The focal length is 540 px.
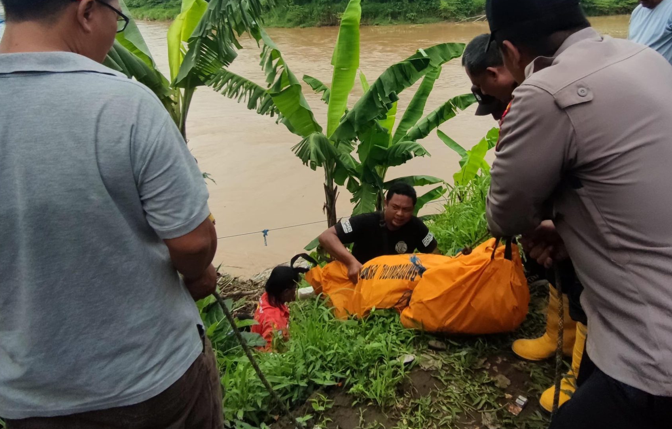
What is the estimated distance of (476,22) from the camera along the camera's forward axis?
30.2 m

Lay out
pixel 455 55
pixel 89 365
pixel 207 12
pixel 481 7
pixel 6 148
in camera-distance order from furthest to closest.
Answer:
pixel 481 7 > pixel 455 55 > pixel 207 12 > pixel 89 365 > pixel 6 148

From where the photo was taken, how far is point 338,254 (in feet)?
12.6

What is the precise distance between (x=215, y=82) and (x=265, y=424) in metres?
2.97

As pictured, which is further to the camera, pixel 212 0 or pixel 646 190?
pixel 212 0

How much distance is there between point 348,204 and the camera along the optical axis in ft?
26.1

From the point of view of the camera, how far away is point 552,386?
95.0 inches

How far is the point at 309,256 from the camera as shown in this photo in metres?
5.14

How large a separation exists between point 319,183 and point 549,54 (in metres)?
7.35

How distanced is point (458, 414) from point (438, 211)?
203 inches

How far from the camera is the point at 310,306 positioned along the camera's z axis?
371 cm

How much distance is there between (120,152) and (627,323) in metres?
1.15

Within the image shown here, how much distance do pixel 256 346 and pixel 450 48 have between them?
10.1 feet

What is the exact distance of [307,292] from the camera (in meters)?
4.11

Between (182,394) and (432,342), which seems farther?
(432,342)

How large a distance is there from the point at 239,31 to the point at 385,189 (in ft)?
8.66

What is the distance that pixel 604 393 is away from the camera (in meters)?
1.27

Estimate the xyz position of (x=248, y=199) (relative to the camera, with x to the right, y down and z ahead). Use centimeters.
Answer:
(-135, -25, 829)

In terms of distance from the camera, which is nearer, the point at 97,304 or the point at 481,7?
the point at 97,304

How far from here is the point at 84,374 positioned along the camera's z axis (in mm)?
1250

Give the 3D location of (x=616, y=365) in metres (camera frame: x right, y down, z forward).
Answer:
(0.63, 0.34, 1.23)

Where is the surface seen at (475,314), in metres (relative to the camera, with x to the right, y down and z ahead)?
(0.67, 0.48, 2.63)

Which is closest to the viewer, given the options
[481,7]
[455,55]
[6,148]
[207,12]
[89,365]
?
[6,148]
